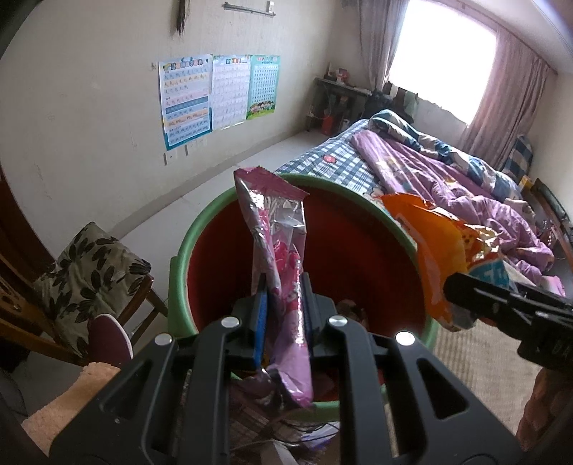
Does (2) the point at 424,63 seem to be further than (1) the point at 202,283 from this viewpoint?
Yes

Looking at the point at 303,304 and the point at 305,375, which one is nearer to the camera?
the point at 305,375

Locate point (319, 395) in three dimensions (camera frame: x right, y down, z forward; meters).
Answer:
(0.015, 0.074, 0.074)

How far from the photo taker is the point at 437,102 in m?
1.90

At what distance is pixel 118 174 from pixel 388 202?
1.35 meters

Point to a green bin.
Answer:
(214, 207)

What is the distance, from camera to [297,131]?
100.31 inches

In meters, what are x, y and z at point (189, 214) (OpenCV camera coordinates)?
(-0.645, -0.069, 1.397)

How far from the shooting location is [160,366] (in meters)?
0.05

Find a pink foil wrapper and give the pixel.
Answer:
[276,236]

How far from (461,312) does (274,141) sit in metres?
2.35

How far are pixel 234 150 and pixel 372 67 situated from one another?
6.426ft

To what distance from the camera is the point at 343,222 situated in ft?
0.90

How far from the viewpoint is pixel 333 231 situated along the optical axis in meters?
0.28

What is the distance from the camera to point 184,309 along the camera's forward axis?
0.440 ft

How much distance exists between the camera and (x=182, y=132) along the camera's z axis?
124.1 cm

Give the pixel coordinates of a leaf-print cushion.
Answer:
(89,264)

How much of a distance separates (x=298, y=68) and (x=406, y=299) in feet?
7.77

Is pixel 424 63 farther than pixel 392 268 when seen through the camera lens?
Yes

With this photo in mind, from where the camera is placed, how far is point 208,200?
152.2cm
